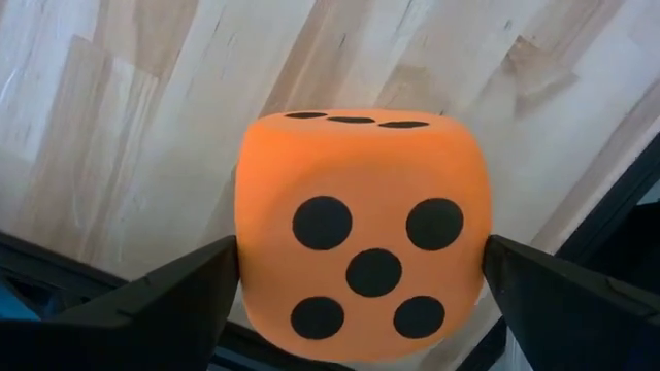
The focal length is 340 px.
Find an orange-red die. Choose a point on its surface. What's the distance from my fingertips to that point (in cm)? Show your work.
Where the fingertips would meet: pixel (363, 246), depth ≈ 11.0 cm
Orange-red die: pixel (363, 195), depth ≈ 9.4 cm
Forward = object depth - fingertip depth = 9.4 - 11.0 = -1.6 cm
Right of the fingertips ≈ -0.2 cm
Down from the fingertips ≈ -1.7 cm
Straight-line distance = √(forward² + right² + down²) = √((-1.6)² + (-0.2)² + (-1.7)²) = 2.3 cm
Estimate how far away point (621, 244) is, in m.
0.191
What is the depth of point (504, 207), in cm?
18.5
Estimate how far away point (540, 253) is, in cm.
8.9
